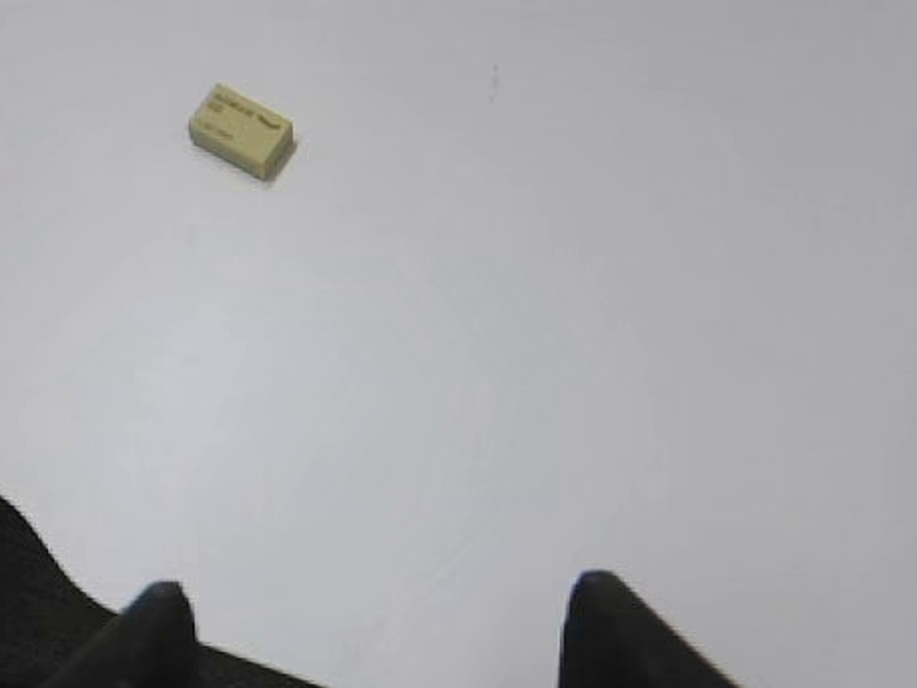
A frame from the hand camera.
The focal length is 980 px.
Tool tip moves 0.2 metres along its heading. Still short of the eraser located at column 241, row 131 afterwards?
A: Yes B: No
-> A
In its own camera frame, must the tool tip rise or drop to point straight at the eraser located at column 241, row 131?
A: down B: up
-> B
